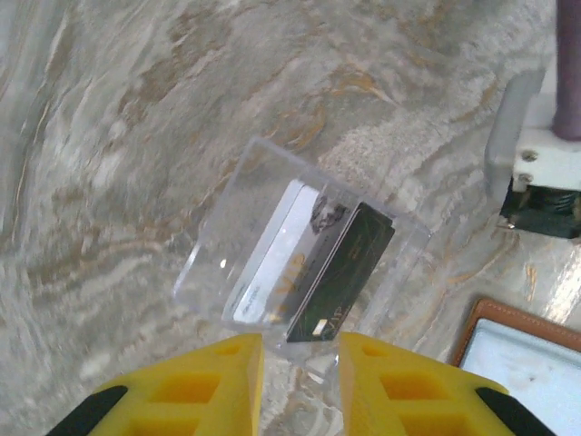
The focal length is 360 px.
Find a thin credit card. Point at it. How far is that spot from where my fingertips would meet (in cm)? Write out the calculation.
Where the fingertips would meet: pixel (299, 352), depth ≈ 9.3 cm
Thin credit card: pixel (338, 288), depth ≈ 21.3 cm
Forward = object depth − fingertip depth = 21.3 − 9.3 = 12.0 cm
Right of the fingertips ≈ 2.4 cm
Down from the fingertips ≈ 0.7 cm
Distance = √(forward² + right² + down²) = √(12.0² + 2.4² + 0.7²) = 12.3 cm
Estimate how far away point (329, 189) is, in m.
0.201
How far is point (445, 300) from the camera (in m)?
0.233
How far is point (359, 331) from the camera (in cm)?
24.2
